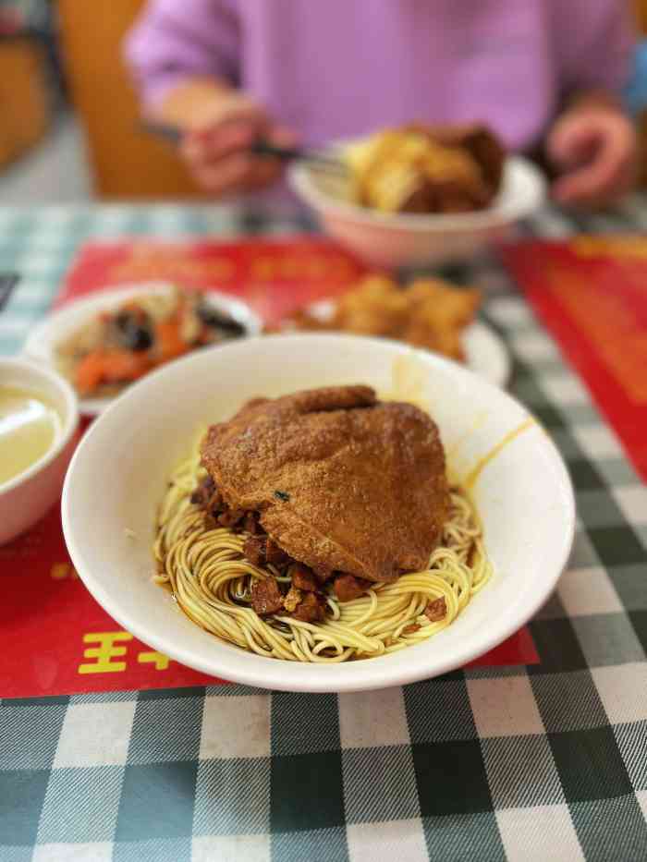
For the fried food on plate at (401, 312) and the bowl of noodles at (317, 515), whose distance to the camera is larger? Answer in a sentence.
When the fried food on plate at (401, 312) and the bowl of noodles at (317, 515) are compared by camera distance, the farther is the fried food on plate.
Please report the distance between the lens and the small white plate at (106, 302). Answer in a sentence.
From where the picture was taken, the small white plate at (106, 302) is about 53.3 centimeters away.
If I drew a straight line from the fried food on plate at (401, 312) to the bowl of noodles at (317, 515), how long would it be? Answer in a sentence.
Taking depth into account, the fried food on plate at (401, 312) and the bowl of noodles at (317, 515) are 24.6 centimeters apart.
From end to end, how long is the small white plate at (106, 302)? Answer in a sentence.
Tip to tip, the small white plate at (106, 302) measures about 14.0 centimeters.
